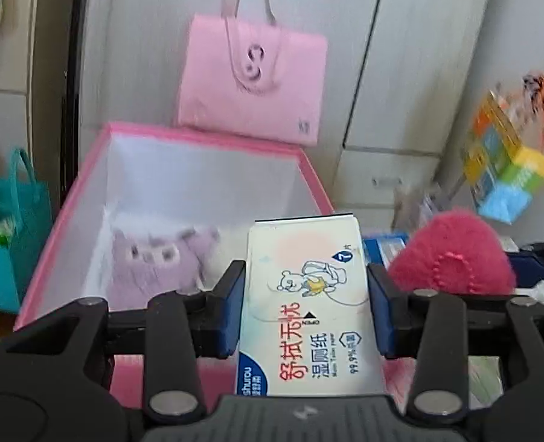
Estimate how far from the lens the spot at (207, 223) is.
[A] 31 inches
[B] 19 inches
[B]
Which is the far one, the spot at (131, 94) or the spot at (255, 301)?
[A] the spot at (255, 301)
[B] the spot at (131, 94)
[B]
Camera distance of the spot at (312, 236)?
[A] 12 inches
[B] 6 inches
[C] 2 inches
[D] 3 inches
[B]
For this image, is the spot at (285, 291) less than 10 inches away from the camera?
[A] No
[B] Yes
[B]
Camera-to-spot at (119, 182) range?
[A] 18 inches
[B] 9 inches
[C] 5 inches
[A]
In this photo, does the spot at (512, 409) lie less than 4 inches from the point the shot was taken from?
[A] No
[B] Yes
[B]
